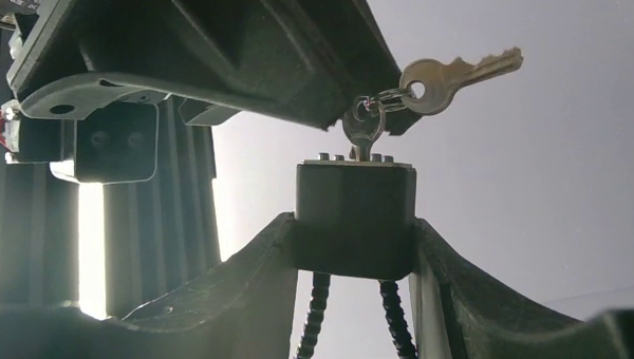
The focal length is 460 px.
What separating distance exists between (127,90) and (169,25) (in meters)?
0.036

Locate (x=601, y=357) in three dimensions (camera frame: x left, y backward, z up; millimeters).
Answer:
(-22, -34, -14)

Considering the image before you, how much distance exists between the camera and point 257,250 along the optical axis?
109 mm

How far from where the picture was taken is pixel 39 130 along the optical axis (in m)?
0.206

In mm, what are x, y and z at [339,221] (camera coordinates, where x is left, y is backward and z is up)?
(-7, -128, -12)

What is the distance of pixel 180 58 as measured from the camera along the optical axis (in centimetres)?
13.9

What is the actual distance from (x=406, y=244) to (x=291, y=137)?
881 millimetres

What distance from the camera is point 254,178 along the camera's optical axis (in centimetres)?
101.8

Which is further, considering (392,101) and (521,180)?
(521,180)

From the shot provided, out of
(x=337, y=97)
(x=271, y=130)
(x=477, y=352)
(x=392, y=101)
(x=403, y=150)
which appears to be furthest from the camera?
(x=271, y=130)

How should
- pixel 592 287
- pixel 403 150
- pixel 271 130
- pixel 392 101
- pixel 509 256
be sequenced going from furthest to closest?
pixel 271 130, pixel 403 150, pixel 509 256, pixel 592 287, pixel 392 101

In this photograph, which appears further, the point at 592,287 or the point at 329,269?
the point at 592,287

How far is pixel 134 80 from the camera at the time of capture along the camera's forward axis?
14.6 cm

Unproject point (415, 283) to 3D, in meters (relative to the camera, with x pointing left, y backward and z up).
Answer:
(-0.026, -0.116, -0.027)

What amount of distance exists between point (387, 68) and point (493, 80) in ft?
2.397

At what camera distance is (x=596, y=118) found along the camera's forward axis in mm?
708

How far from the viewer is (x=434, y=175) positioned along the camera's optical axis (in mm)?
820

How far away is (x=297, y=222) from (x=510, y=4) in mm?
853

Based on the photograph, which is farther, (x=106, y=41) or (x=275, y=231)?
(x=106, y=41)

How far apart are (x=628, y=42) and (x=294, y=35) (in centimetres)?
81.5

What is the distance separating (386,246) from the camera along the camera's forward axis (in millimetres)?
125

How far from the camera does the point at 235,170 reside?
1047mm

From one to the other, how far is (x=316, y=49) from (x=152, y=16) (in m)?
0.059
